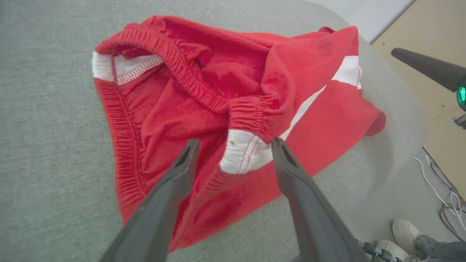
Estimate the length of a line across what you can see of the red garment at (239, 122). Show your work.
Real size ~ 16.1 cm
Opposite edges: (208, 26), (265, 203)
Size in the image = sqrt((265 - 208)**2 + (203 - 26)**2) = 186 px
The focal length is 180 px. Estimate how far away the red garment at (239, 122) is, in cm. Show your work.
Distance from the camera = focal length * real size / size in the image = 180 * 16.1 / 186 = 15.6 cm
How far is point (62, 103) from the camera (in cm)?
12.0
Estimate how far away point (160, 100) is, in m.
0.134
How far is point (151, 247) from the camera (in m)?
0.057
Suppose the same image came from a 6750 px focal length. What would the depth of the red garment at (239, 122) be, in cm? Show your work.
Distance from the camera = focal length * real size / size in the image = 6750 * 16.1 / 186 = 584.3 cm
